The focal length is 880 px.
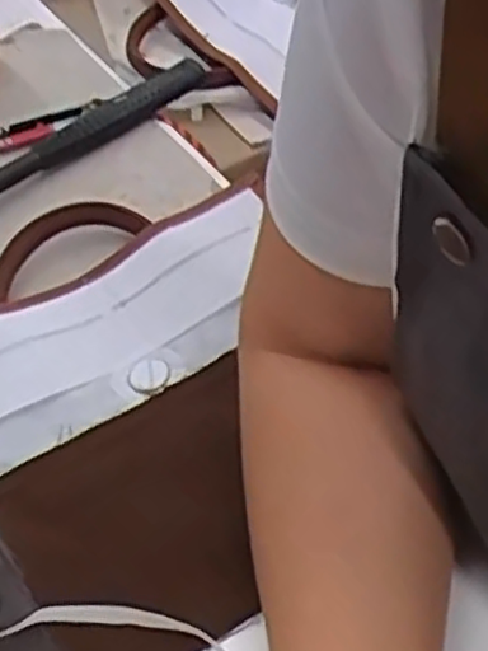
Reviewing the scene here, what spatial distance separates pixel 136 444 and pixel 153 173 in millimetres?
205

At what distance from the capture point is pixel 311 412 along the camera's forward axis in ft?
1.122

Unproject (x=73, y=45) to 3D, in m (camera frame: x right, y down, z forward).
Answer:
(-0.122, -0.198, 0.668)

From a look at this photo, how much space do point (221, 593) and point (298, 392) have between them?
92 mm

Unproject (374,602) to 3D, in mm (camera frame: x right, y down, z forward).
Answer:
(45, 96, 297)

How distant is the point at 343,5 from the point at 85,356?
0.249 metres

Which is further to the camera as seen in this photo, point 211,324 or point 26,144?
point 26,144

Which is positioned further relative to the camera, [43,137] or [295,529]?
[43,137]

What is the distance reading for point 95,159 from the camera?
0.560 meters

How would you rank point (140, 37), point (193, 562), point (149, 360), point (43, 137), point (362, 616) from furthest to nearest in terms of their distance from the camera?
point (140, 37), point (43, 137), point (149, 360), point (193, 562), point (362, 616)

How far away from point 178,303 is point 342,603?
21.6 centimetres

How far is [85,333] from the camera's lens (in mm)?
470

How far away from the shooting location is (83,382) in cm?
44.6

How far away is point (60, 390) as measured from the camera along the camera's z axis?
441mm

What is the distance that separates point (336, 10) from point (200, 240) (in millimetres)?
235

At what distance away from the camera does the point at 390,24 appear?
0.245 metres

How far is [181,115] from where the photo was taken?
617 mm

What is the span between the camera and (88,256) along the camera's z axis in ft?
1.665

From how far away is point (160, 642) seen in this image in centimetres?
35.2

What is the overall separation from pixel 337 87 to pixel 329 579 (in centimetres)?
16.6

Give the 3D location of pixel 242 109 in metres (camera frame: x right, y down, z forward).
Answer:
(-0.001, -0.144, 0.622)

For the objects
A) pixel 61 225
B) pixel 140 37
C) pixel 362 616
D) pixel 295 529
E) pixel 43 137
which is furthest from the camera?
pixel 140 37

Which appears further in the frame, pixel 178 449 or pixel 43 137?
pixel 43 137
